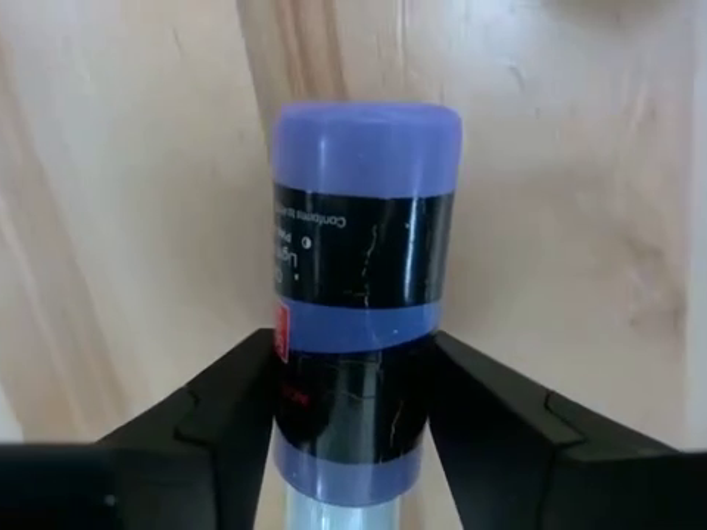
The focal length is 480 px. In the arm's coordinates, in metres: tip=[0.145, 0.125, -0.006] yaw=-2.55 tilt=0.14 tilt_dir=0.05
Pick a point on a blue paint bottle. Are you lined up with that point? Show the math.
Blue paint bottle: pixel (366, 252)
Spot straight below the gripper: (351, 347)
Gap right in the image ~ 0.002 m
Gap up in the image ~ 0.029 m
Image right, in the arm's axes = (cos(yaw), sin(yaw)) = (cos(-2.55), sin(-2.55)) = (-0.830, -0.558)
Image up, in the arm's axes = (-sin(yaw), cos(yaw)) = (0.558, -0.830)
Move = gap right * image right + gap up * image up = 0.002 * (-0.830, -0.558) + 0.029 * (0.558, -0.830) = (0.015, -0.025) m
Target = tip + move = (0.145, 0.125) + (0.015, -0.025) = (0.160, 0.100) m
Distance to move = sqrt(0.015**2 + (-0.025)**2) = 0.029 m
Lined up (within 0.02 m)? 0.029 >= 0.02, so no
